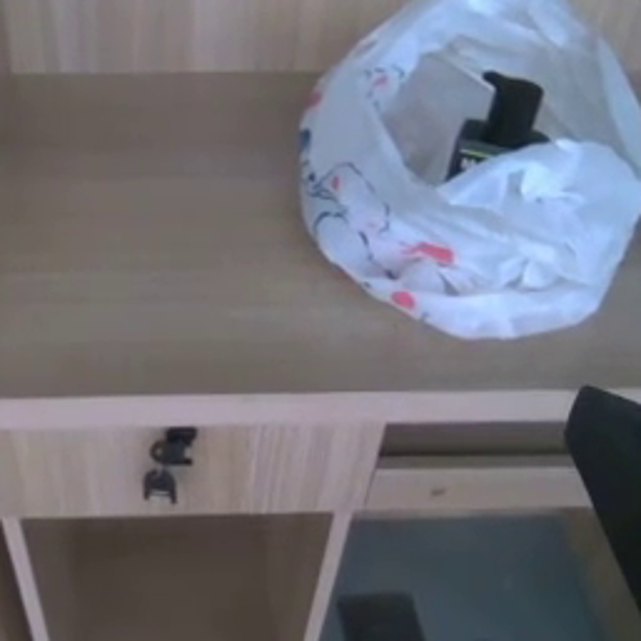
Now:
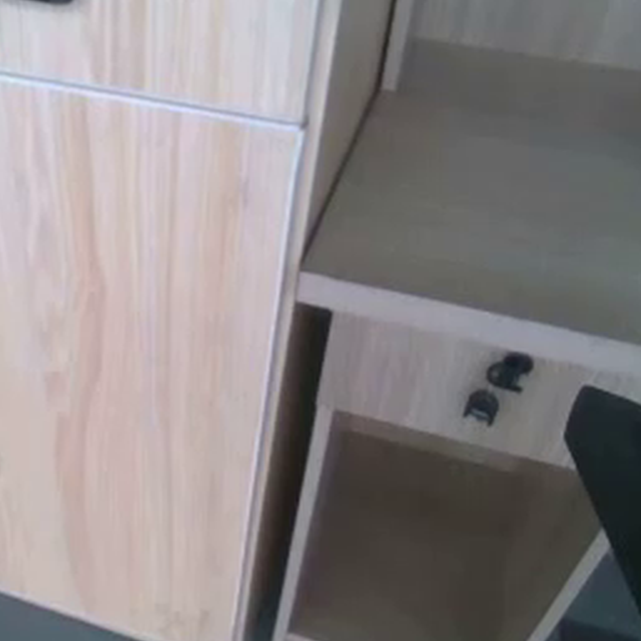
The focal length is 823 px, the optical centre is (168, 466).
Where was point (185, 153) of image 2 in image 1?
out of view
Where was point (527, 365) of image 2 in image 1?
[189, 436]
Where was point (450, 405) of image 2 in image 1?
[129, 490]
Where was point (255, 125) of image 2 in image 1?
out of view
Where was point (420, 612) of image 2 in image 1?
out of view
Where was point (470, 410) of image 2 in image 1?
[149, 491]
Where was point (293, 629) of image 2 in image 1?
out of view
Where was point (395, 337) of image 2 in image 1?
[45, 438]
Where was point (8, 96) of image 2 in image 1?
out of view
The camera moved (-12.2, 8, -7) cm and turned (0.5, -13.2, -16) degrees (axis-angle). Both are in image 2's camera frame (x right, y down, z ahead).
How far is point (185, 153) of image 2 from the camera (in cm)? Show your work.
Same point in image 1: out of view, so can't triangulate
Depth ≈ 56.7 cm
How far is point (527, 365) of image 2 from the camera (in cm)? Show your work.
Same point in image 1: (189, 436)
Lens distortion: small
With the camera's turn undone = (189, 436) rotated by (-0.5, 13.2, 16) degrees = (388, 476)
Shift in x = 388 - 527 = -139 px
Pixels from centre = 388 - 168 = 220 px
Depth = (focal length * move right - pixels from centre * move ahead) / shift = (823 * (-12.2) - 220 * (-7)) / (-139) = (-10040.6 - (-1540)) / (-139) = -8500.6 / (-139) = 61.2 cm
